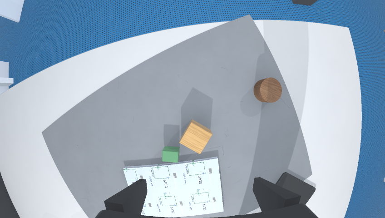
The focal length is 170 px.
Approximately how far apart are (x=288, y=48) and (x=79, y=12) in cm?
159.2

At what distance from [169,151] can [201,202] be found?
0.147 metres

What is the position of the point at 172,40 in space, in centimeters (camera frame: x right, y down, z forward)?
(-4.1, -14.1, 32.1)

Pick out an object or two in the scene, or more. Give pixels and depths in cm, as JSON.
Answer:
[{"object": "block", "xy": [195, 136], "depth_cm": 28.9}, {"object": "book", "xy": [180, 187], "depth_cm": 32.9}, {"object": "cylinder", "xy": [268, 90], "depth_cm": 28.8}, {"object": "phone", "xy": [296, 187], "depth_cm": 33.0}]

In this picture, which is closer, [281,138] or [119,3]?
[281,138]

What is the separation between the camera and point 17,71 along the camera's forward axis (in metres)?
1.102

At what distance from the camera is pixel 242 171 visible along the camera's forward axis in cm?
33.6

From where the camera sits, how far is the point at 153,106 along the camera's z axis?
0.330 meters

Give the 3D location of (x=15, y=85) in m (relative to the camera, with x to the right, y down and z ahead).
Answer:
(-0.602, -0.080, 0.334)

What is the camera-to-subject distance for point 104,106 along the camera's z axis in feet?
1.088

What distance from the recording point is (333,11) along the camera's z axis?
3.336 ft

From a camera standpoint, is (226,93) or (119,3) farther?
(119,3)

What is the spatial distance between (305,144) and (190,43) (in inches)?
13.82

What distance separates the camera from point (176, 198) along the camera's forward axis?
0.331 m

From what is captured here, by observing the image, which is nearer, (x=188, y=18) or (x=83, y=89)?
(x=83, y=89)

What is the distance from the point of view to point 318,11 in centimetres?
102.5

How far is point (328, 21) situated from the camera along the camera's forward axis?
1028mm

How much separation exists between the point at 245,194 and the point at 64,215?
22.68 inches
